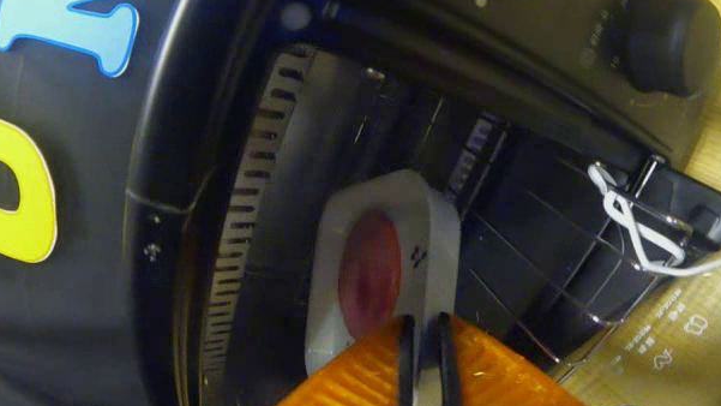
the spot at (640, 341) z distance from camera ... 134mm
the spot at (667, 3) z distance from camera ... 63mm
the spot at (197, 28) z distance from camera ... 55mm
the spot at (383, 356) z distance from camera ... 118mm
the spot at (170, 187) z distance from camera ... 69mm
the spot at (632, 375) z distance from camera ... 131mm
